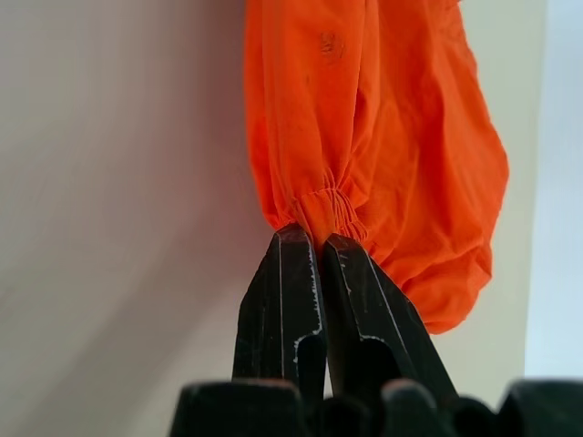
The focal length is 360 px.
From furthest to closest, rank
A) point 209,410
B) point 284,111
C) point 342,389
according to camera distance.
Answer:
point 284,111
point 342,389
point 209,410

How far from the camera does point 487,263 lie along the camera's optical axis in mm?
172

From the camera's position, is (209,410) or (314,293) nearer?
(209,410)

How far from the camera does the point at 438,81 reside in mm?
172

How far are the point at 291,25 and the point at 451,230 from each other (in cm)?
11.2

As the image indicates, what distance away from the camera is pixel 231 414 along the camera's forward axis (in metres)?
0.044

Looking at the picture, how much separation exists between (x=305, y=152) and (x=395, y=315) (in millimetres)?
51

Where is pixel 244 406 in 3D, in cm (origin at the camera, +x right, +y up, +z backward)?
(-0.5, -2.4, -4.5)

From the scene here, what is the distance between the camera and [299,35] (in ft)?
0.337

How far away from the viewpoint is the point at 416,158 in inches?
6.42

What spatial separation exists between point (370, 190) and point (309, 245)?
6.5 centimetres

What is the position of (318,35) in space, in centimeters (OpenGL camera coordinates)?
(0.9, 5.4, -10.6)

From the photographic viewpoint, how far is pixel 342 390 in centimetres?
6.5

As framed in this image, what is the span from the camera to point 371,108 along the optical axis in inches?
5.05

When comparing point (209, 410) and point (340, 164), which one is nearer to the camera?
point (209, 410)

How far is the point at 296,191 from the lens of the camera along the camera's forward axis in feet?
0.314

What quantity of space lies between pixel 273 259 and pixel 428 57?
0.489ft

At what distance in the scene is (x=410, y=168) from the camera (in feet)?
0.524

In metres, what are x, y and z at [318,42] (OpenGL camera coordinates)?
(0.009, 0.052, -0.106)

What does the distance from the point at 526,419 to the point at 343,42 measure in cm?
10.4

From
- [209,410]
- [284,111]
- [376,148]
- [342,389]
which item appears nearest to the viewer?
[209,410]

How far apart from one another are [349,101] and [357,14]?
0.030 meters

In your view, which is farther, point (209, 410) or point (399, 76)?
point (399, 76)
